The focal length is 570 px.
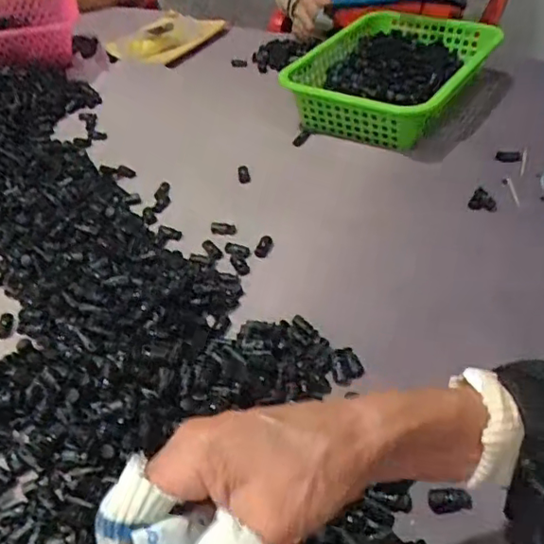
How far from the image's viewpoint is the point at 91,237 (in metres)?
0.607

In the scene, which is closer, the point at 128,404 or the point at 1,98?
the point at 128,404

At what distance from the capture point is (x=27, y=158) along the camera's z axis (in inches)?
30.28

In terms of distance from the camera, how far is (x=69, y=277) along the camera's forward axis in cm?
56.9

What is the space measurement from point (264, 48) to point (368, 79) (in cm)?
28.8

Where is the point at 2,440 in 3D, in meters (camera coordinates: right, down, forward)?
(-0.213, 0.133, 0.452)

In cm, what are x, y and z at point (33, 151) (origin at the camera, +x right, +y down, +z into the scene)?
(-32.9, -16.6, 78.6)

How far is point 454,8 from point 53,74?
0.765 m

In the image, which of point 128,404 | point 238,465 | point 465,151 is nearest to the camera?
point 238,465

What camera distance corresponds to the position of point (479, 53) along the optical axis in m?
0.812

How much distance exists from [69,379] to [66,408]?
0.024 metres

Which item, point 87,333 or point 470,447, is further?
point 87,333

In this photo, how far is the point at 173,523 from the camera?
0.730ft

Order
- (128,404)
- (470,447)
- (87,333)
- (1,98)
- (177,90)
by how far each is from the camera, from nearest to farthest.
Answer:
(470,447), (128,404), (87,333), (1,98), (177,90)

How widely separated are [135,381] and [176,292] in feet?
0.364

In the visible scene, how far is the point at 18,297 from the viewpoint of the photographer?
1.922ft

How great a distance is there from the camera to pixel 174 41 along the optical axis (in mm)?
1095

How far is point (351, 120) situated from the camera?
2.421 feet

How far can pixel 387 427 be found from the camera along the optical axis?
0.247 m

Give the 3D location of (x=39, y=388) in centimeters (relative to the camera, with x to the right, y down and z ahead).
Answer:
(-19.1, 9.6, 47.0)

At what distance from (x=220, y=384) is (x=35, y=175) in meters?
0.447

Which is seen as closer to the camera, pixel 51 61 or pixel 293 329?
pixel 293 329

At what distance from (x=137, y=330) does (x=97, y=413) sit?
7.9 centimetres
